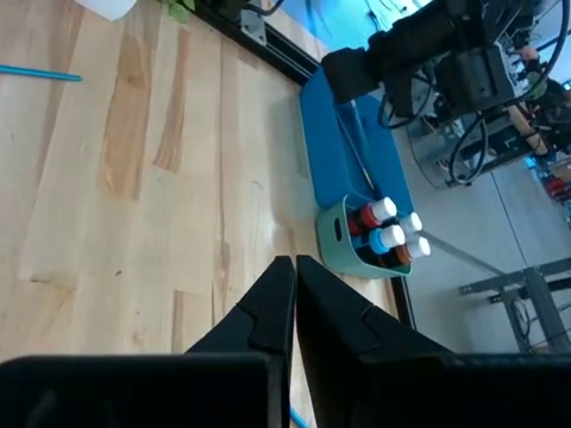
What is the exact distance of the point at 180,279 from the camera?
0.372 m

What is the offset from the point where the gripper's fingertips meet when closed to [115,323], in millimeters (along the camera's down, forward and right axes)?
(73, 203, -145)

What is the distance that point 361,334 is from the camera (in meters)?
0.064

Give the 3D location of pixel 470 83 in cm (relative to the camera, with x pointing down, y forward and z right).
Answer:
(-13.4, 40.5, 18.9)

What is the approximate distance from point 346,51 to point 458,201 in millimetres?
3713

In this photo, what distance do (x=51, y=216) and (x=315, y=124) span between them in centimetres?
42.9

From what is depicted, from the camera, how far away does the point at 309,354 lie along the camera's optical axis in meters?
0.088

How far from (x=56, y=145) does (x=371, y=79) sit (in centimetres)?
35.9

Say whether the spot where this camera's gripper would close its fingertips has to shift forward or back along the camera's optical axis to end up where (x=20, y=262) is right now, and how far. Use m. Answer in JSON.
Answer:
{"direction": "forward", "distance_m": 0.169}

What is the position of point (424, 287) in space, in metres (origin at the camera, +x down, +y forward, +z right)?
(0.492, 2.657, 0.928)

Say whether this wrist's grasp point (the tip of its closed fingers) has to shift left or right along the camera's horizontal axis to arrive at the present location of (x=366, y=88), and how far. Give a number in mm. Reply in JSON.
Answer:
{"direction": "right", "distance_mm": 94}

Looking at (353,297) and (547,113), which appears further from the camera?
(547,113)

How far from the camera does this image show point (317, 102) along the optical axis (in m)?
0.641

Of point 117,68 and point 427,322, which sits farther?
point 427,322

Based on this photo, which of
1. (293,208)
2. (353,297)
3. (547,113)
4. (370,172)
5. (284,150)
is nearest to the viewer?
(353,297)

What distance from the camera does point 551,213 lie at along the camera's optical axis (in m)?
5.083

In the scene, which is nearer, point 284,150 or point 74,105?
point 74,105

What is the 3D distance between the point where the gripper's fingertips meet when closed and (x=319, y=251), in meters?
0.444

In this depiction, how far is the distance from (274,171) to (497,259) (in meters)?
3.992

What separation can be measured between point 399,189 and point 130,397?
2.281ft

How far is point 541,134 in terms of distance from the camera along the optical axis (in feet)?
10.239

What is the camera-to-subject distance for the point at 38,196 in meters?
0.305

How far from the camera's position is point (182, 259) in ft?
1.258

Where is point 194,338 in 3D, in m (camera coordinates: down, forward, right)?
(0.117, 0.360, -0.086)

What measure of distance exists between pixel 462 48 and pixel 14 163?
440 mm

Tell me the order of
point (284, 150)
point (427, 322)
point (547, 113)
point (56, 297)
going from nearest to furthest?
point (56, 297), point (284, 150), point (427, 322), point (547, 113)

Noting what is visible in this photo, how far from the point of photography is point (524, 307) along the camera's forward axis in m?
3.115
